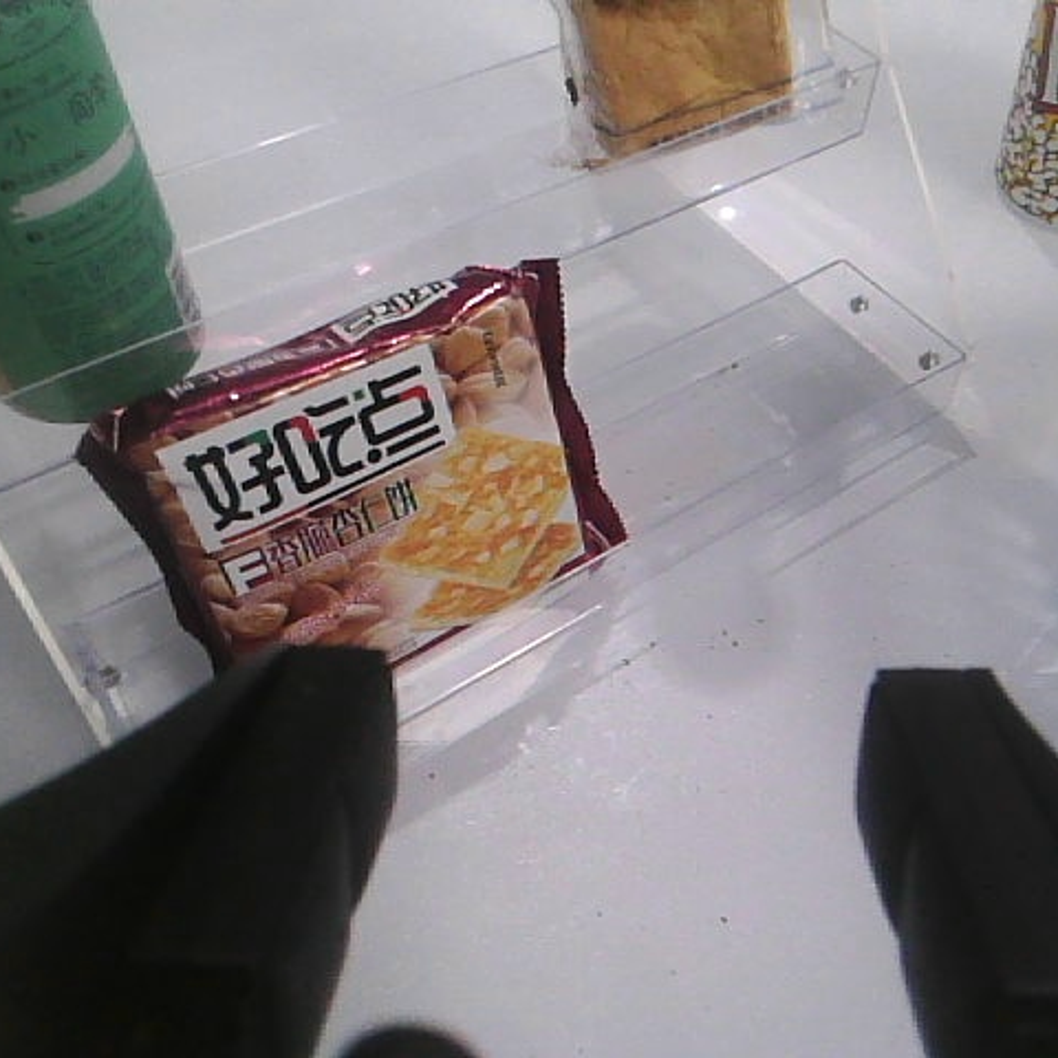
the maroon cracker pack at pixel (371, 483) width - 137 millimetres
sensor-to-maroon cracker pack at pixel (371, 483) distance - 325 millimetres
